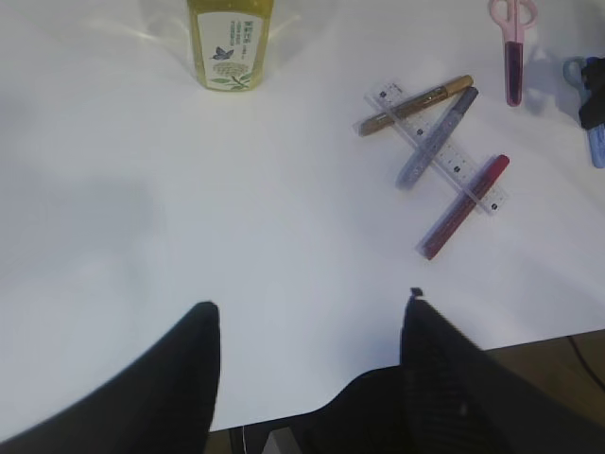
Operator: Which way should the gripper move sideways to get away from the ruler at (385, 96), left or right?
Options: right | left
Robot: left
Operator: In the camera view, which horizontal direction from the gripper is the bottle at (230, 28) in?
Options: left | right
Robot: left
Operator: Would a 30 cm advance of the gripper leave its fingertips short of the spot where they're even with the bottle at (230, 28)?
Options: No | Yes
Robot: No
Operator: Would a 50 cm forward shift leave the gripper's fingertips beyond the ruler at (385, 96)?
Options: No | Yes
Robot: Yes
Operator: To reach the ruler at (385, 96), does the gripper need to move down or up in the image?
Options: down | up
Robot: up
